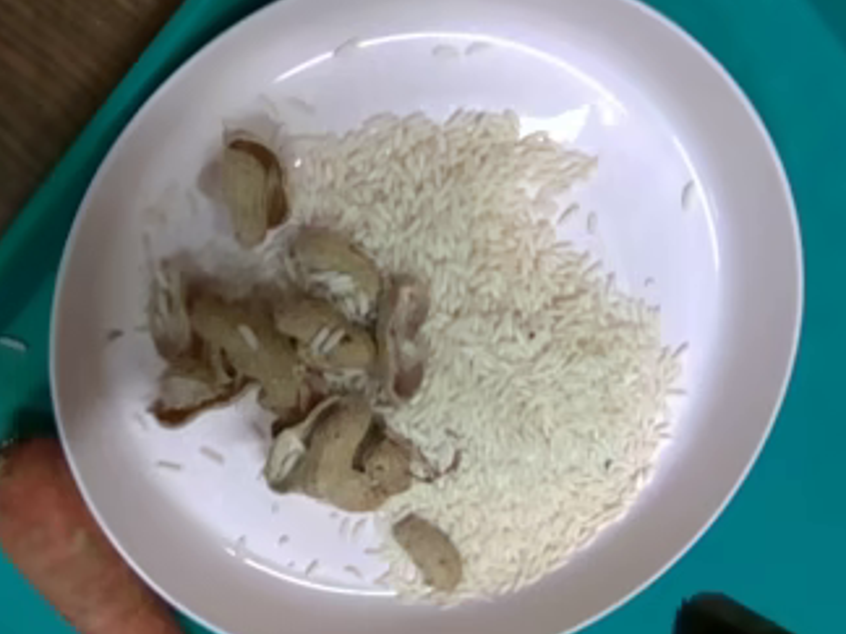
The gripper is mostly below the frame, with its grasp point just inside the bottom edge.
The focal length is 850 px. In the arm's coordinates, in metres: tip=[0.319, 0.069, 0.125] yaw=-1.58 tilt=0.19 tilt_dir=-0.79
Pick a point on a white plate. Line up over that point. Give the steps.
White plate: pixel (494, 35)
Where the gripper would land: (245, 323)
Offset right in the picture ≈ 0.059 m
Offset up in the picture ≈ 0.065 m
Picture right, in the arm's axes = (cos(yaw), sin(yaw)) = (cos(-1.58), sin(-1.58)) = (-0.009, -1.000)
Picture up, in the arm's axes = (-sin(yaw), cos(yaw)) = (1.000, -0.009)
Move = offset right * picture right + offset up * picture up = 0.059 * (-0.009, -1.000) + 0.065 * (1.000, -0.009) = (0.064, -0.060) m
Target = tip + move = (0.319, 0.069) + (0.064, -0.060) = (0.383, 0.009) m
Distance to move = sqrt(0.064^2 + (-0.060)^2) = 0.088 m
Lined up before the move (within 0.02 m)? 0.088 >= 0.02, so no
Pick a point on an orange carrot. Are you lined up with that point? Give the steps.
Orange carrot: pixel (53, 541)
Where the gripper would land: (245, 323)
Offset right in the picture ≈ -0.047 m
Offset up in the picture ≈ -0.051 m
Picture right, in the arm's axes = (cos(yaw), sin(yaw)) = (cos(-1.58), sin(-1.58)) = (-0.009, -1.000)
Picture up, in the arm's axes = (-sin(yaw), cos(yaw)) = (1.000, -0.009)
Move = offset right * picture right + offset up * picture up = -0.047 * (-0.009, -1.000) + (-0.051) * (1.000, -0.009) = (-0.051, 0.047) m
Target = tip + move = (0.319, 0.069) + (-0.051, 0.047) = (0.268, 0.116) m
Distance to move = sqrt((-0.051)^2 + 0.047^2) = 0.069 m
Lined up (within 0.02 m)? 0.069 >= 0.02, so no
